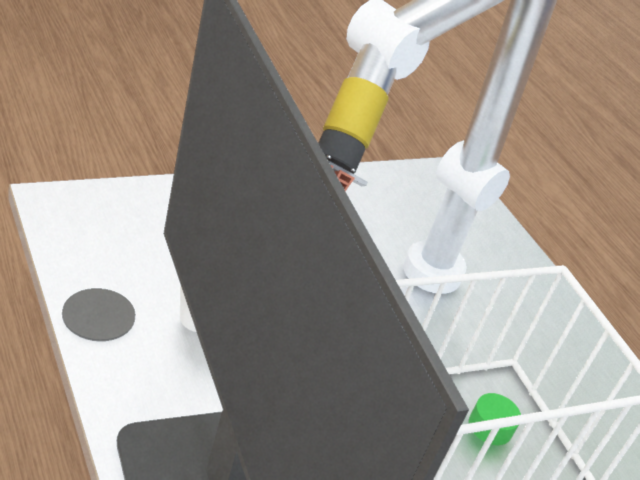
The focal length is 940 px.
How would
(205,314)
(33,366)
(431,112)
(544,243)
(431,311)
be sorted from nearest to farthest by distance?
(205,314)
(431,311)
(33,366)
(544,243)
(431,112)

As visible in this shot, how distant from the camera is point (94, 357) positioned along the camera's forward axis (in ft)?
3.851

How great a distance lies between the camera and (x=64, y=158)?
283.0cm

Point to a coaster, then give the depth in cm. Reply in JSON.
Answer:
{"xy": [98, 314], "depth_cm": 122.5}

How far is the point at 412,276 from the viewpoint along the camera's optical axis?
1426 millimetres

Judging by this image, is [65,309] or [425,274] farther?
[425,274]

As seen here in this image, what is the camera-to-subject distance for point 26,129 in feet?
9.498

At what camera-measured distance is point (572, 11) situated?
185.39 inches

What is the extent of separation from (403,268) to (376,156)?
72.15 inches

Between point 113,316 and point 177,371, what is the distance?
0.388 feet

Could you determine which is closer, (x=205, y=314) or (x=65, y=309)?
(x=205, y=314)

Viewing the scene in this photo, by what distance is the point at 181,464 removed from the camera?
1071mm

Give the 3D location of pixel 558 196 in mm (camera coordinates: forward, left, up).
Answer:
(3334, -843, 154)

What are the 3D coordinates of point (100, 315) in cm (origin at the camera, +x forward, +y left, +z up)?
(122.5, 28.5, -9.8)

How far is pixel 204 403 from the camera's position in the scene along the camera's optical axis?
1.159 meters

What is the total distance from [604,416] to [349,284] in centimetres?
76.2

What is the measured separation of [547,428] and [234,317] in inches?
21.57

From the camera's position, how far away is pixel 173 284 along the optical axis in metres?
1.308
